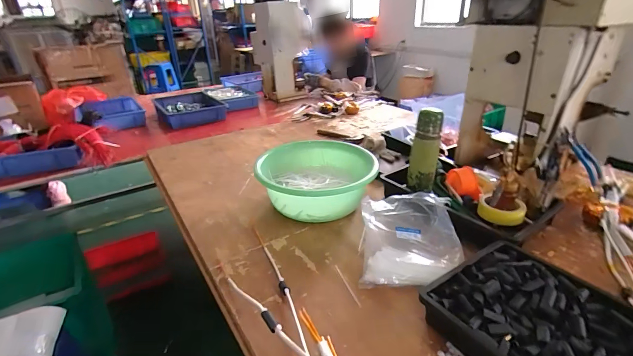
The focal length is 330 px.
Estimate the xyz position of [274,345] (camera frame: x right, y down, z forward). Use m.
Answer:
(-0.068, 0.268, 0.527)

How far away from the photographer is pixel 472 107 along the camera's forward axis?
959 mm

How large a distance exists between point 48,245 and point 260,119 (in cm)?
109.1

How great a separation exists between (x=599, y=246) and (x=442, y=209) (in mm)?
350

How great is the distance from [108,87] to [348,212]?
176.4 centimetres

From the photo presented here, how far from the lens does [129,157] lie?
1222mm

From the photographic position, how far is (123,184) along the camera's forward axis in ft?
8.134

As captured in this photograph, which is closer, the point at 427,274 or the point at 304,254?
the point at 427,274

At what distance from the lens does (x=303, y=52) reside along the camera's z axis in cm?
250.5

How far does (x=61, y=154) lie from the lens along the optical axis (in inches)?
44.31

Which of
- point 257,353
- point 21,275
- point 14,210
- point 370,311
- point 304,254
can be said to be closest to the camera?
point 257,353

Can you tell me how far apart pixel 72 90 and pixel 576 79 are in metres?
2.031

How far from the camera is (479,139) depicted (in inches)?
42.76

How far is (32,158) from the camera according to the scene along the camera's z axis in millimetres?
1105

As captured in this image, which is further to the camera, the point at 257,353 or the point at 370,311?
the point at 370,311

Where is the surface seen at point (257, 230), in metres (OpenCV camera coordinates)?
(-0.142, 0.127, 0.798)

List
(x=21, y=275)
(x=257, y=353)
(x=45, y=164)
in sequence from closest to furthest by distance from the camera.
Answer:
(x=257, y=353) < (x=45, y=164) < (x=21, y=275)

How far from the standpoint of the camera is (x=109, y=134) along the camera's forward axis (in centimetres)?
130.9

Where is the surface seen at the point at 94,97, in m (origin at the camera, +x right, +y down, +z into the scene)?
(-1.171, -0.425, 1.743)

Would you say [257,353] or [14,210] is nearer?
[257,353]

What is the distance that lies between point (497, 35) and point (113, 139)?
4.453 feet

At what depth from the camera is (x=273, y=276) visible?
2.147 feet

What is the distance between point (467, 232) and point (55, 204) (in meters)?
2.516
